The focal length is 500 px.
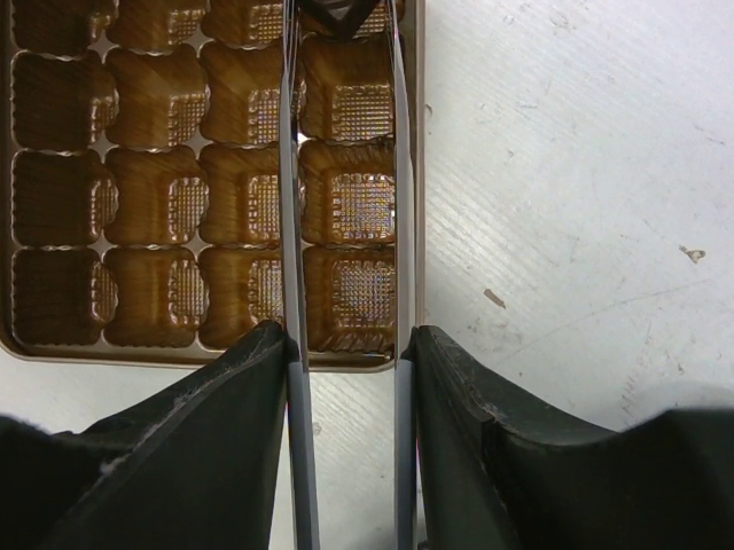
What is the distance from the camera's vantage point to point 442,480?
0.09 metres

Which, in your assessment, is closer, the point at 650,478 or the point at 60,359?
the point at 650,478

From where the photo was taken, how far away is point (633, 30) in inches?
9.06

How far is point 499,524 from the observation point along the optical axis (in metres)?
0.06

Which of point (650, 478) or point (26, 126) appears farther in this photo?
point (26, 126)

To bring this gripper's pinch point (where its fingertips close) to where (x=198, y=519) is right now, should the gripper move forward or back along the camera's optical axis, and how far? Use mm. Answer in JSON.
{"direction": "back", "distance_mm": 85}

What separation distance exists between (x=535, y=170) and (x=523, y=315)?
6.9 cm

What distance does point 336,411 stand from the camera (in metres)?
0.25

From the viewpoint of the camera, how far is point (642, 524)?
0.116 feet

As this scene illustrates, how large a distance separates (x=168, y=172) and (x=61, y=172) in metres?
0.05

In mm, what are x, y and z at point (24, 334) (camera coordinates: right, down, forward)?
(-150, 26, 213)

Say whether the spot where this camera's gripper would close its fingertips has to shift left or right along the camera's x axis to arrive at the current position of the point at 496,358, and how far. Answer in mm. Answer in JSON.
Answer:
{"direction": "right", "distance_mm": 67}

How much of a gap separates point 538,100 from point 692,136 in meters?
0.07

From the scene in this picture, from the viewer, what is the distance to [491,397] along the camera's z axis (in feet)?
0.29

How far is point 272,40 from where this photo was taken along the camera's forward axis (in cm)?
21.8

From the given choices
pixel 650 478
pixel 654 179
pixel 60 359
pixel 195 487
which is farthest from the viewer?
pixel 654 179

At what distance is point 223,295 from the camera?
0.23 m

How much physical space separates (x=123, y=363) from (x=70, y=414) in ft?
0.29

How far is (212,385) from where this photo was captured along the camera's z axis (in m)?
0.09

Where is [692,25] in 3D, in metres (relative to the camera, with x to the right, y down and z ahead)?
(0.149, -0.114, 0.227)

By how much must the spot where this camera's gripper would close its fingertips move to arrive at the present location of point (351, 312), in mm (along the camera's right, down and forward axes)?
(-2, -1, 78)

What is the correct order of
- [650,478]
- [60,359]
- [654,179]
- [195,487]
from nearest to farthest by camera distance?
[650,478] → [195,487] → [60,359] → [654,179]

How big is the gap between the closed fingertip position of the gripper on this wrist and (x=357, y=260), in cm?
8.1

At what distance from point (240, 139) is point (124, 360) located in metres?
0.11

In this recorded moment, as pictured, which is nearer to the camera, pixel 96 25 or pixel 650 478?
pixel 650 478

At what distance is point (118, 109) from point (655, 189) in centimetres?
25.1

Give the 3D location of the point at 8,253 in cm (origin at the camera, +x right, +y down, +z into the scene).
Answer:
(-15.5, -0.9, 21.1)
